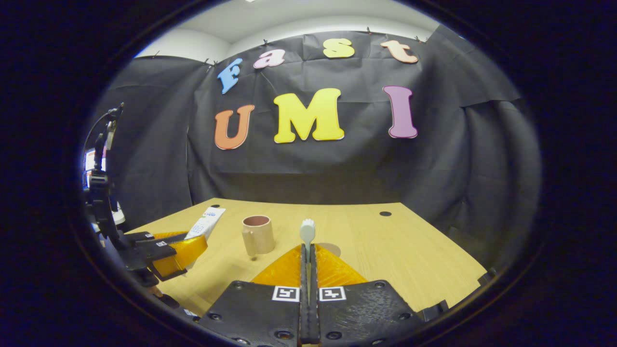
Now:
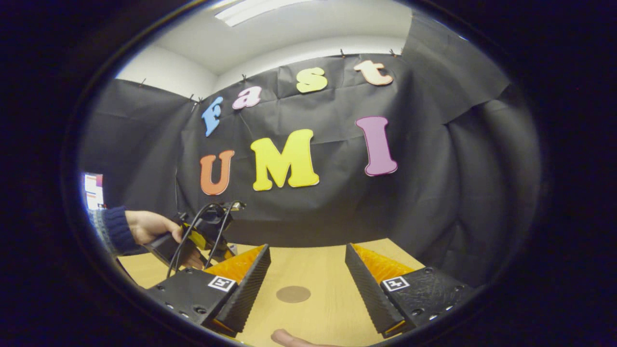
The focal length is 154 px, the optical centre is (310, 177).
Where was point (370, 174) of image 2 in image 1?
[393, 136]
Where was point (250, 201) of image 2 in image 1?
[270, 154]
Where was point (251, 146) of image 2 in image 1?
[275, 101]
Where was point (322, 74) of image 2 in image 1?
[349, 44]
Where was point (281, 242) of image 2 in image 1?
[299, 197]
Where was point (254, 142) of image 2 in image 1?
[278, 97]
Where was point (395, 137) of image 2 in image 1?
[416, 108]
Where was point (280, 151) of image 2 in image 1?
[306, 106]
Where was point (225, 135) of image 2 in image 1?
[245, 92]
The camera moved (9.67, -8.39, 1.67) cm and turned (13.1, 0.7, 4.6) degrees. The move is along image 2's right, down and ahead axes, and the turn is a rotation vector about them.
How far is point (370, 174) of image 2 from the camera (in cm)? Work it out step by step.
Match in image 1: (393, 136)
Lens distortion: too large to triangulate
Depth by eye ≈ 63.9 cm
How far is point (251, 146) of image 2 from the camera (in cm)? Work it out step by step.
Match in image 1: (275, 101)
Lens distortion: too large to triangulate
Depth by eye ≈ 83.9 cm
